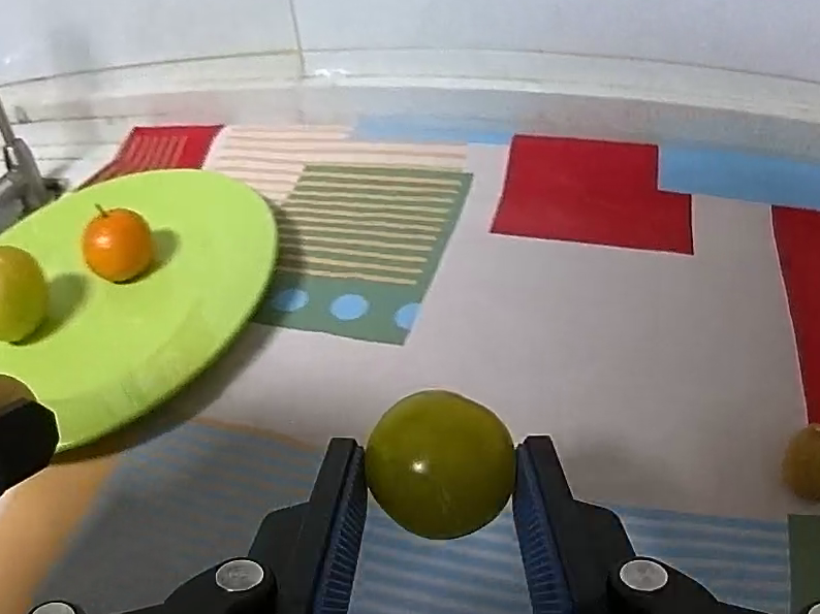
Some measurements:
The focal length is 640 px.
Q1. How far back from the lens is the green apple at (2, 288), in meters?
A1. 0.26

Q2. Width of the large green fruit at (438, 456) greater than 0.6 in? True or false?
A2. true

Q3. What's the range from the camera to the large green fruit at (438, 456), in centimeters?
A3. 11

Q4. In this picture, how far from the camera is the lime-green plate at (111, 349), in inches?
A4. 11

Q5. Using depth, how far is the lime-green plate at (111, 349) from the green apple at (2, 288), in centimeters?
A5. 7

